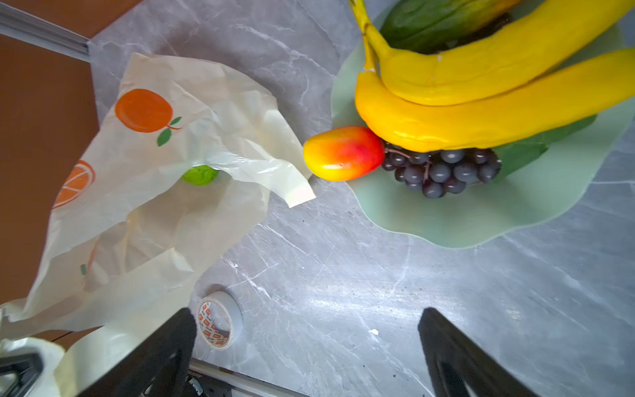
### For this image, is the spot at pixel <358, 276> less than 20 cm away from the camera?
no

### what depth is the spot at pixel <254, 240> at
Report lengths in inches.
15.1

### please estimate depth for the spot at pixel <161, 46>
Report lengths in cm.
43.9

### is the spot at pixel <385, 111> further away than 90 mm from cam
yes

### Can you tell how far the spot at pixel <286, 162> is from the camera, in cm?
26.7

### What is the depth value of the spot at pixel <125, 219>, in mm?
217

